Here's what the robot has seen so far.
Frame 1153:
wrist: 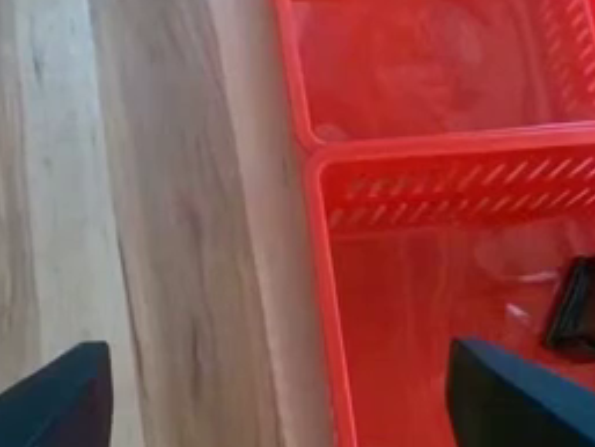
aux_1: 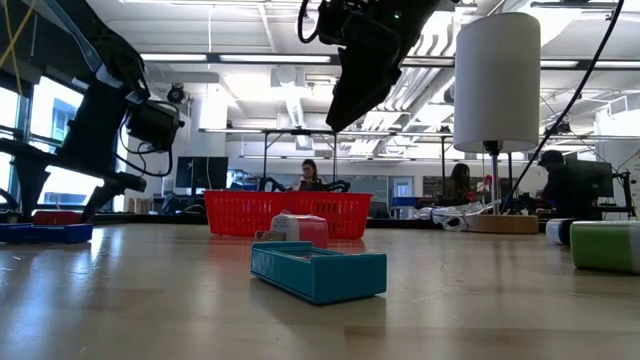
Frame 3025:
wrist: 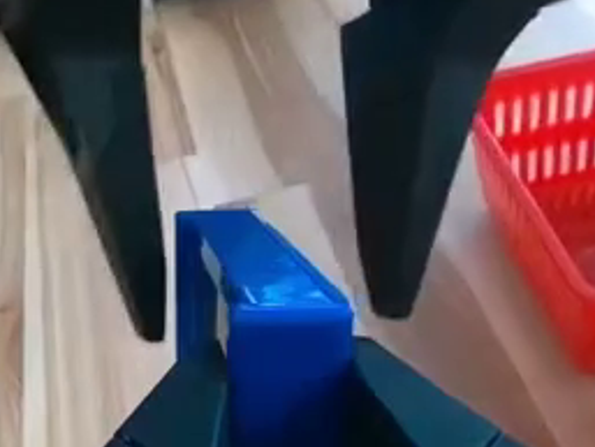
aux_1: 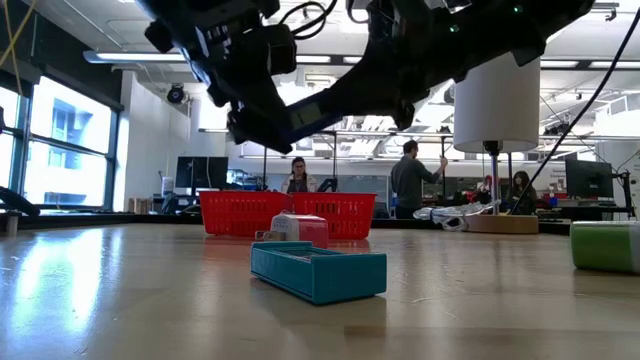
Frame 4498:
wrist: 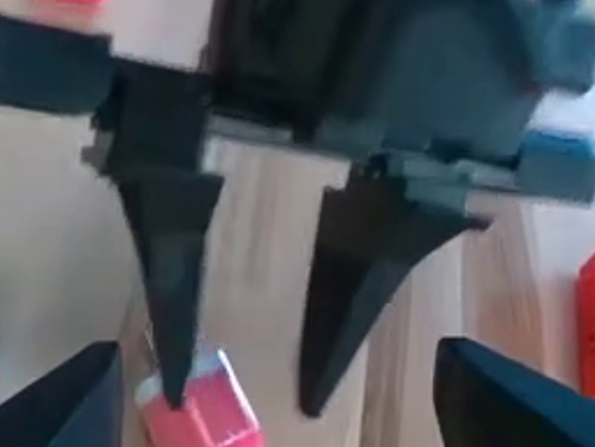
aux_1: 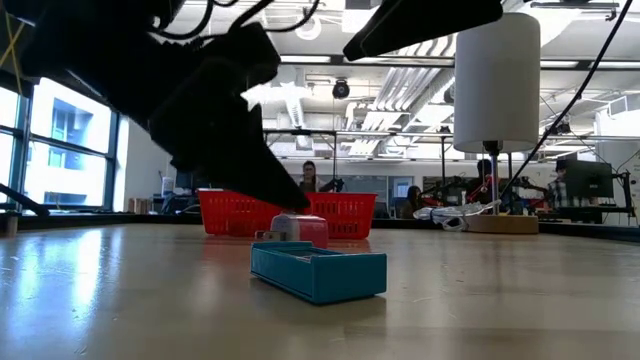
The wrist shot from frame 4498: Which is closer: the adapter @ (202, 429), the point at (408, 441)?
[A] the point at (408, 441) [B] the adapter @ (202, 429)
[B] the adapter @ (202, 429)
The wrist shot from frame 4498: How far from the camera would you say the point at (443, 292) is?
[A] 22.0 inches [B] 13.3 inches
[B] 13.3 inches
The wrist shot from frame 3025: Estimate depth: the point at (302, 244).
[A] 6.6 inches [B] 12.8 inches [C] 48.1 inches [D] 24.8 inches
[B] 12.8 inches
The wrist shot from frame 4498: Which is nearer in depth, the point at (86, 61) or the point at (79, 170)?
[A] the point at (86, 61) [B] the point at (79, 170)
[A] the point at (86, 61)
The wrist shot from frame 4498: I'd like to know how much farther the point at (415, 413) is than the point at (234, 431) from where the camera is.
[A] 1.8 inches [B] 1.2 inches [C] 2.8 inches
[C] 2.8 inches
